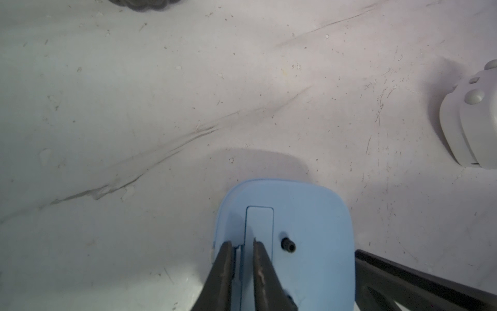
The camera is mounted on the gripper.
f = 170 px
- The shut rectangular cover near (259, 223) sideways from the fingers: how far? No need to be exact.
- right 0.01m
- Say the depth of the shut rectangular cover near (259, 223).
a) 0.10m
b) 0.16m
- a
